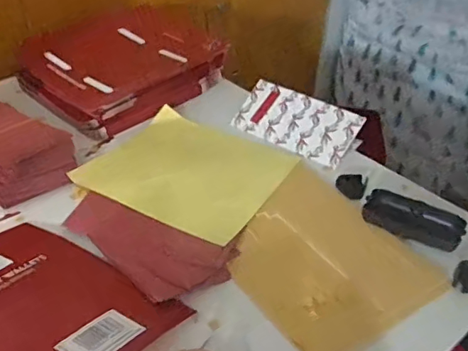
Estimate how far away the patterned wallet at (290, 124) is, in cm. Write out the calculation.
Endpoints: (243, 102), (355, 146)
True span ≈ 17.0 cm
Span in the image = √((355 - 243)² + (146 - 102)²) = 120 px
Focal length ≈ 510 px
Depth = focal length × true span / span in the image = 510 × 17.0 / 120 = 72.2 cm
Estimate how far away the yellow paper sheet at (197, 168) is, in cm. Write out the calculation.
Endpoints: (68, 175), (298, 159)
True span ≈ 29.6 cm
Span in the image = √((298 - 68)² + (175 - 159)²) = 231 px
Depth = focal length × true span / span in the image = 510 × 29.6 / 231 = 65.4 cm
